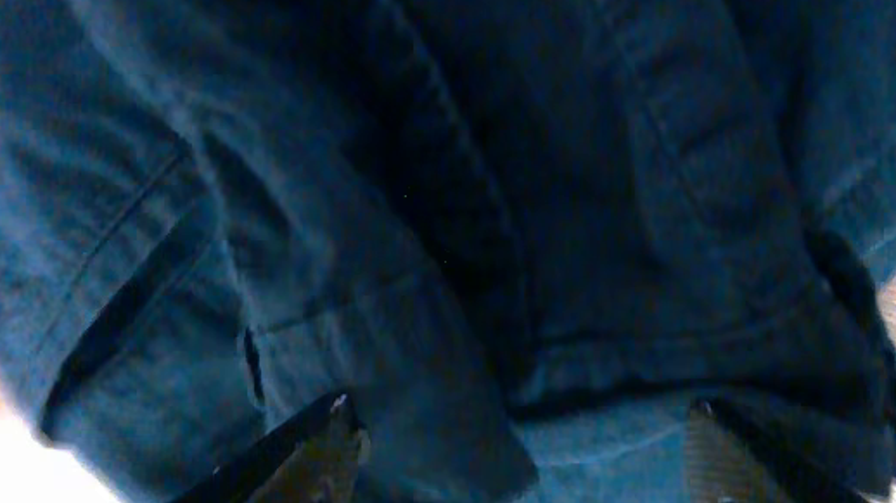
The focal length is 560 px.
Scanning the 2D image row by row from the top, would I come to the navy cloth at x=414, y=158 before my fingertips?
Yes.
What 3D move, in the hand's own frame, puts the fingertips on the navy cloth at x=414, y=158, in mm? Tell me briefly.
You'd move 25 millimetres left, 29 millimetres up and 54 millimetres forward.
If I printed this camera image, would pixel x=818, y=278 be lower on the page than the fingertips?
No.
